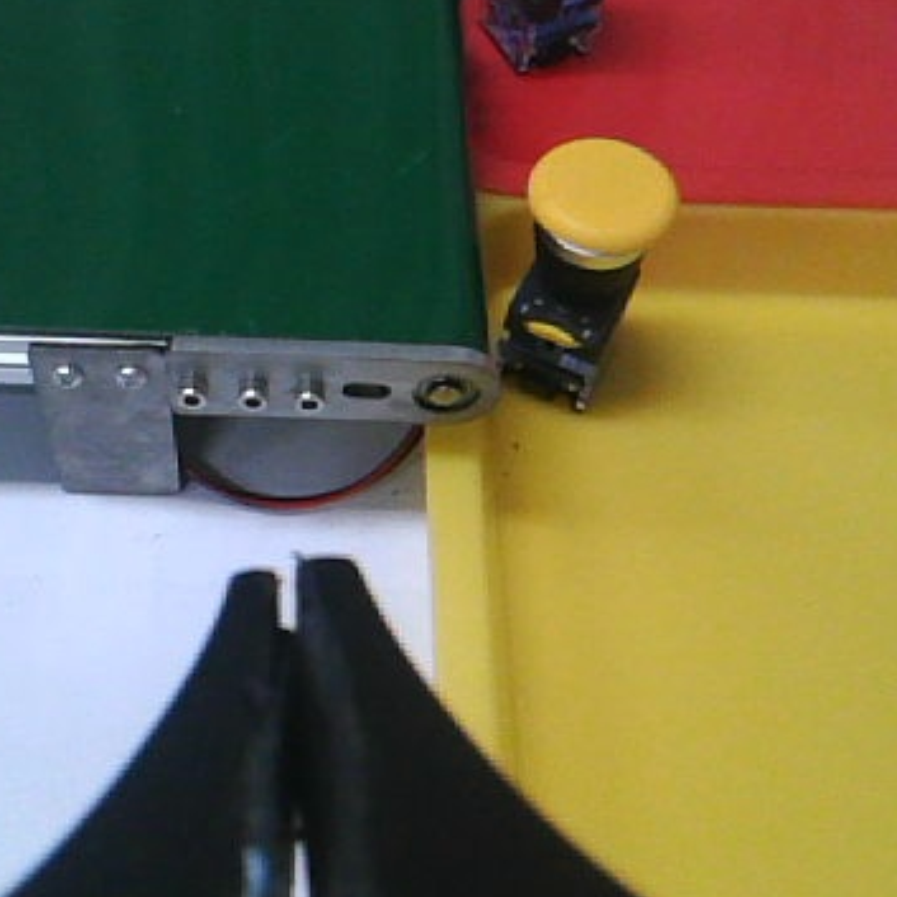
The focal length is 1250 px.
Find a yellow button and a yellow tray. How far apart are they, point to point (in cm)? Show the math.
Yellow button: at (603, 196), depth ≈ 31.7 cm
Yellow tray: at (773, 603), depth ≈ 33.4 cm
Offset across the image ≈ 11.7 cm
Depth offset = 33.4 - 31.7 = 1.7 cm
Total distance = √(offset across the image² + depth offset²) = √(11.7² + 1.7²) = 11.8 cm
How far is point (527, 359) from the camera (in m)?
0.36
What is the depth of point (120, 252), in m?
0.31
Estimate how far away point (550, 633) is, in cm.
32.9
